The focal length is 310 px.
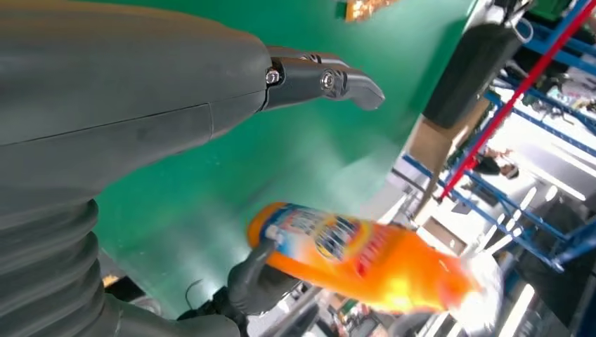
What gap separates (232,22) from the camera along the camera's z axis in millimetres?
270
